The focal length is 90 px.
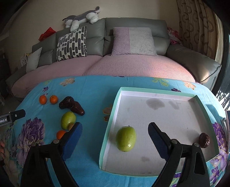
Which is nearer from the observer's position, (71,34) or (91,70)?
(91,70)

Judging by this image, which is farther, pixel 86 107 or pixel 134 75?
pixel 134 75

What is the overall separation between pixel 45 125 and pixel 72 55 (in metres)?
0.776

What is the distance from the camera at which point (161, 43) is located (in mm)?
712

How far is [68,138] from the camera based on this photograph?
0.073 metres

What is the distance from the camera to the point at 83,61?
655 mm

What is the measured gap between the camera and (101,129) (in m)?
0.199

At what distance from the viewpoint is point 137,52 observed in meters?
0.639

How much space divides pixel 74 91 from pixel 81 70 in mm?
286

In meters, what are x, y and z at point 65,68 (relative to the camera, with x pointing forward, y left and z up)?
(0.573, 0.383, 0.237)

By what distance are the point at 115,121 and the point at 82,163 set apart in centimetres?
12.5

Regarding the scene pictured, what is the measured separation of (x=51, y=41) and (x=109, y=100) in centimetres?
145.5

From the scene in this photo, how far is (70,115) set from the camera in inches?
7.87

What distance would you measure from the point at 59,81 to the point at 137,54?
24.04 inches

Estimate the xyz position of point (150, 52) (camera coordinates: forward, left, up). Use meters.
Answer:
(0.622, -0.304, 0.392)

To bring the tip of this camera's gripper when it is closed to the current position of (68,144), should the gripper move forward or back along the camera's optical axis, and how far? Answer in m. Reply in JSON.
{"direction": "back", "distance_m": 0.061}

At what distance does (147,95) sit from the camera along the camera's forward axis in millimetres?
264

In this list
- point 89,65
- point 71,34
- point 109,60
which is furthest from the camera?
point 71,34

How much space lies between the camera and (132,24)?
2.265 ft

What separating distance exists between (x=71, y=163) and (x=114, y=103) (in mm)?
174

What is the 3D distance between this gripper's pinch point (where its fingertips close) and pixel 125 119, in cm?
8.8

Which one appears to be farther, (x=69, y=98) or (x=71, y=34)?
(x=71, y=34)

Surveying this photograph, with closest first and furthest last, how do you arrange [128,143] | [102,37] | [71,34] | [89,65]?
[128,143] < [89,65] < [71,34] < [102,37]

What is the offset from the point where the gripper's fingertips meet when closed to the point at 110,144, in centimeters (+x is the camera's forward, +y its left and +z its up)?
(3.7, 0.9, -5.7)

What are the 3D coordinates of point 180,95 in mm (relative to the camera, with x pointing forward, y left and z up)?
(237, -226, 10)

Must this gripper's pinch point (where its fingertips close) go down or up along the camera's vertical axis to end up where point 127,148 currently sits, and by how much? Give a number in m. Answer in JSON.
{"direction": "down", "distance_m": 0.048}

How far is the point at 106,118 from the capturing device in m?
0.222
